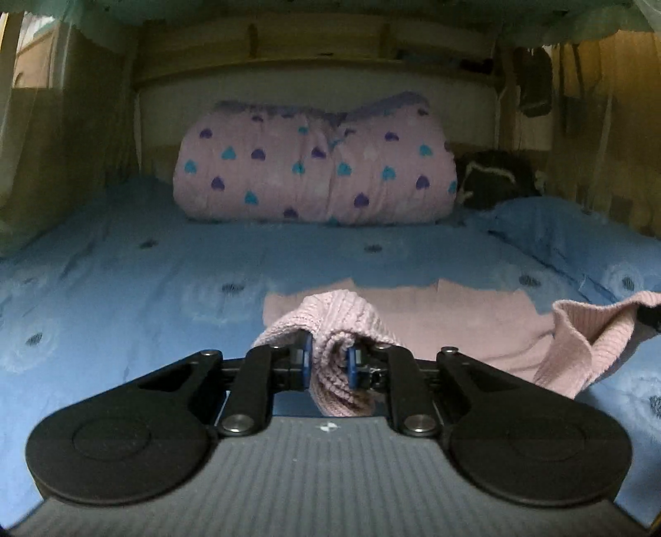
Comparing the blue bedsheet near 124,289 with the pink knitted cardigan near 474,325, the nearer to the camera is the pink knitted cardigan.
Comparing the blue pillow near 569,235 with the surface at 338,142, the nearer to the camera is the blue pillow near 569,235.
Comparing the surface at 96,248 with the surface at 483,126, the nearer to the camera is the surface at 96,248.
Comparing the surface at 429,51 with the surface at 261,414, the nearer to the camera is the surface at 261,414.
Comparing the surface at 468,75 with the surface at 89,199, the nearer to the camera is the surface at 89,199.
